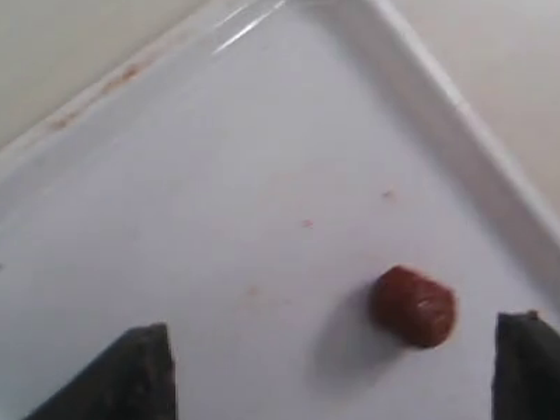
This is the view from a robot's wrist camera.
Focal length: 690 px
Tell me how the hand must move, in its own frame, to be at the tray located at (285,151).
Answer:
Left by 1.4 cm / up by 0.1 cm / forward by 12.1 cm
